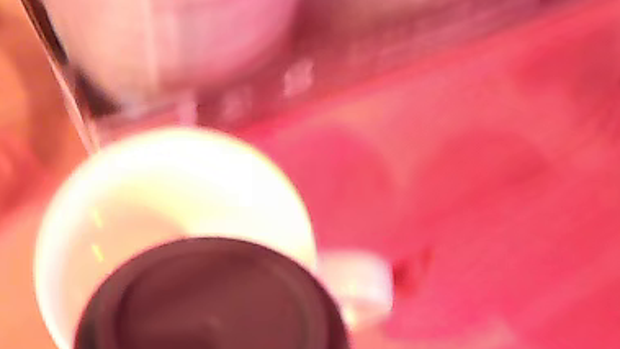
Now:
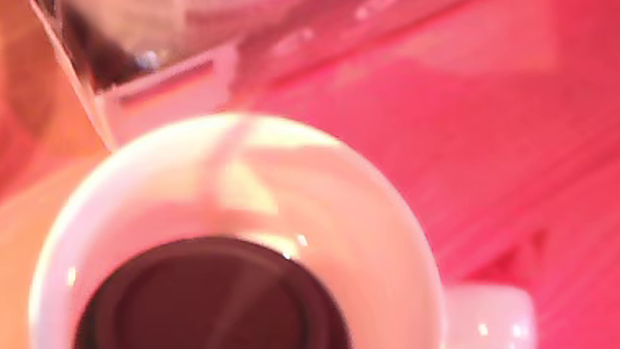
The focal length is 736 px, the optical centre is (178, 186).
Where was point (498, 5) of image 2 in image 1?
[393, 87]
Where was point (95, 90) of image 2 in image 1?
[91, 119]
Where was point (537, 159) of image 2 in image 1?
[419, 198]
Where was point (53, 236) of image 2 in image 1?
[57, 206]
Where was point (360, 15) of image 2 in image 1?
[284, 85]
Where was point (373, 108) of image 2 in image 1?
[299, 157]
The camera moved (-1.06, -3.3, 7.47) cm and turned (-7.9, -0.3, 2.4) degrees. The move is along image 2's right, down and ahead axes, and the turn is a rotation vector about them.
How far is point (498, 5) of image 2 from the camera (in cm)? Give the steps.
In image 1: (393, 87)
Lens distortion: small
Without the rotation = (393, 87) rotated by (7.9, 0.3, -2.4) degrees = (397, -29)
Disparity in x = 397 - 498 = -101 px
Pixels from centre = 397 - 178 = 219 px
Depth = (focal length * move right - pixels from centre * move ahead) / disparity = (736 * (-1.06) - 219 * 7.47) / (-101) = (-780.16 - 1635.93) / (-101) = -2416.09 / (-101) = 23.9 cm
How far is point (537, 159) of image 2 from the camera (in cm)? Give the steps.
In image 1: (419, 198)
Lens distortion: small
Without the rotation = (419, 198) rotated by (7.9, 0.3, -2.4) degrees = (423, 86)
Disparity in x = 423 - 537 = -114 px
Pixels from centre = 423 - 178 = 245 px
Depth = (focal length * move right - pixels from centre * move ahead) / disparity = (736 * (-1.06) - 245 * 7.47) / (-114) = (-780.16 - 1830.15) / (-114) = -2610.31 / (-114) = 22.9 cm
